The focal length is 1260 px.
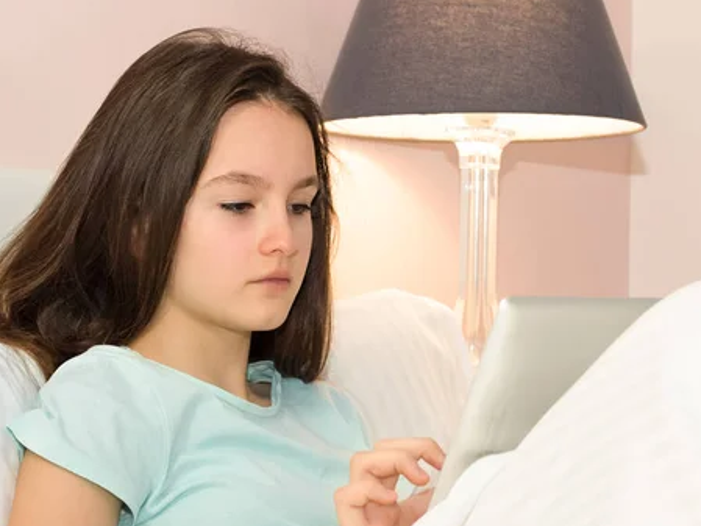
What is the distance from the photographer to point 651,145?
2784 mm

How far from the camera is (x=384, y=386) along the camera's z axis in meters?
1.48

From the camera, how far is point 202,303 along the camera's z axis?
1212mm

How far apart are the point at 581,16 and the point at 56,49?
72cm

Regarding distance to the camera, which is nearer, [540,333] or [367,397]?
[540,333]

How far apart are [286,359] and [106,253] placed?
25 cm

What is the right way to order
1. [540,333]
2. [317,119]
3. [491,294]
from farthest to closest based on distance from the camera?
[491,294] → [317,119] → [540,333]

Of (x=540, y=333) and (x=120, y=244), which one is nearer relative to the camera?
(x=540, y=333)

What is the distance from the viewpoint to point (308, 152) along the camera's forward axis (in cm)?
127

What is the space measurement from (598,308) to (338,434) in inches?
24.5

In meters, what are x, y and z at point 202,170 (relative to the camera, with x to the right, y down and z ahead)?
(-0.14, -0.09, 1.20)

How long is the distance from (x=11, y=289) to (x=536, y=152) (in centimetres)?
152

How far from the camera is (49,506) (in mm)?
1004

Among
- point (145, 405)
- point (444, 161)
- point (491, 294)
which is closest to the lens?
point (145, 405)

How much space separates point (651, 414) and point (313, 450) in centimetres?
61

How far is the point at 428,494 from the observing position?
1.12 metres

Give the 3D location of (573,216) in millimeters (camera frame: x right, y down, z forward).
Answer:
(471, -99, 2677)

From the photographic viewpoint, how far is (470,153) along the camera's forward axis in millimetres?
1919

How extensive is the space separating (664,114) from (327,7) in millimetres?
988

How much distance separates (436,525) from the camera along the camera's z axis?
0.73 metres

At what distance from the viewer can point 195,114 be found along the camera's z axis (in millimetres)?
1210

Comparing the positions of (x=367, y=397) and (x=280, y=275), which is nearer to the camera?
(x=280, y=275)

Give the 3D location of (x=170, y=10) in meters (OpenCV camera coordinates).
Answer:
(-0.26, -0.37, 1.81)
